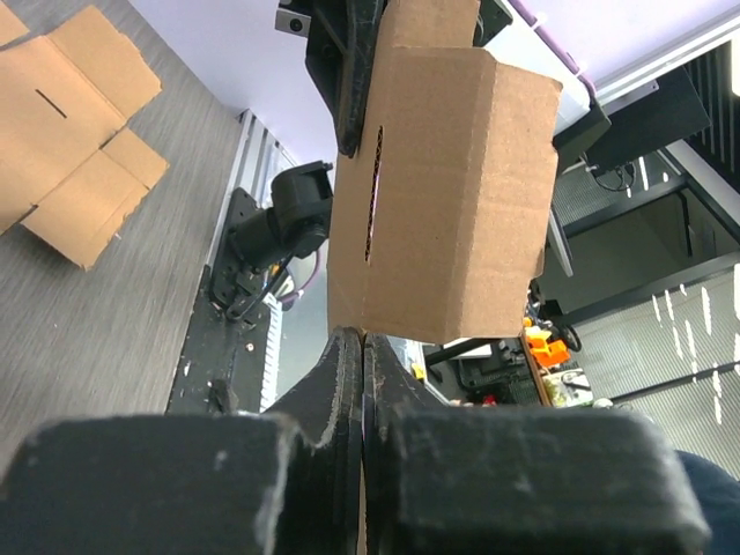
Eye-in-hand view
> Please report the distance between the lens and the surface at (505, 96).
12.1cm.
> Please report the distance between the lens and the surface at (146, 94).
48.8cm.
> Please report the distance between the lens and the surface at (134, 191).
44.5cm.
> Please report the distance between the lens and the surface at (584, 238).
442.5cm.
